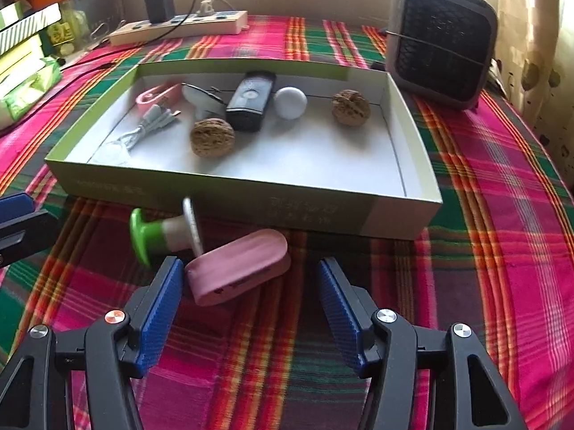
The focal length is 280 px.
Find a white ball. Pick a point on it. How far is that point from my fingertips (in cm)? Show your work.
Where the fingertips would meet: pixel (250, 268), depth ~ 12.9 cm
White ball: pixel (290, 102), depth ~ 19.8 cm
Ahead = object depth - fingertip depth = 19.8 - 12.9 = 6.9 cm
Right of the fingertips ~ 3.1 cm
Down from the fingertips ~ -10.5 cm
Distance = sqrt(ahead**2 + right**2 + down**2) = sqrt(6.9**2 + 3.1**2 + (-10.5)**2) = 12.9 cm
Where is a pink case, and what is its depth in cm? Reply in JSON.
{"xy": [239, 266], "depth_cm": 11.3}
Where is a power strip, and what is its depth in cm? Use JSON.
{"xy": [212, 27], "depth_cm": 37.5}
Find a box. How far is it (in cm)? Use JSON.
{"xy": [339, 217], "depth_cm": 13.1}
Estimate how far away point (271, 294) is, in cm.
12.5
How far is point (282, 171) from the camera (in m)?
0.175
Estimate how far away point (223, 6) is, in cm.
44.0
